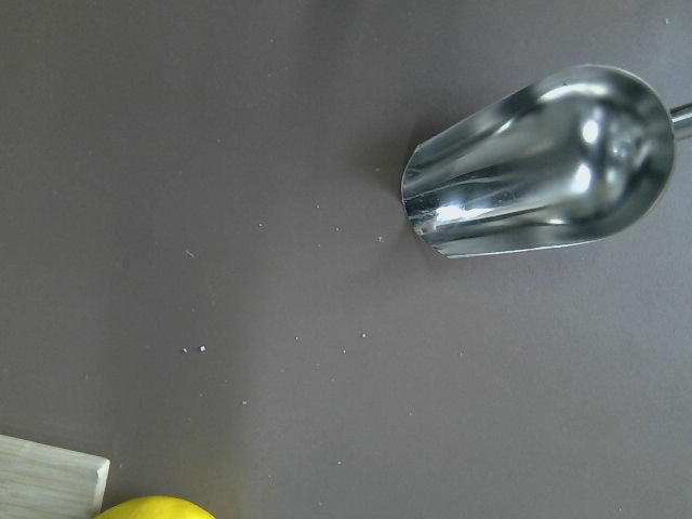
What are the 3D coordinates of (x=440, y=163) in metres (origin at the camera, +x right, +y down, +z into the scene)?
(0.055, -0.055, 0.295)

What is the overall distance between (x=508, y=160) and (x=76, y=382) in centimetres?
30.0

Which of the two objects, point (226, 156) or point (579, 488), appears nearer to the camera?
point (226, 156)

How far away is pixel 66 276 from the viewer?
1.018 feet

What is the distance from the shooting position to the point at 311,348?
32.4 centimetres

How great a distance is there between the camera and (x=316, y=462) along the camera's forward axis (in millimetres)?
332

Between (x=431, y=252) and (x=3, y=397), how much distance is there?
0.288 metres

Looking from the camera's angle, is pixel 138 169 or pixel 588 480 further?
pixel 588 480

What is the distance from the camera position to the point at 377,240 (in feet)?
1.045

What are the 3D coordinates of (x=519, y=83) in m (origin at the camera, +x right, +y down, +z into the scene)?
(0.108, -0.109, 0.313)

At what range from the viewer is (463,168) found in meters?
0.294

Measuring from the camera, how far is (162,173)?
1.007 ft

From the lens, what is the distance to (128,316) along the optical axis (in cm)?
31.5

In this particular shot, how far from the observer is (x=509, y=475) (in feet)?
1.116

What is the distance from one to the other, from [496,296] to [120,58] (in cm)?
27.6

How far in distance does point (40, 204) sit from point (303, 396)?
202 mm

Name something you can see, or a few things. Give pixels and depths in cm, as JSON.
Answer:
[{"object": "metal scoop", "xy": [550, 162], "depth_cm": 29.2}]
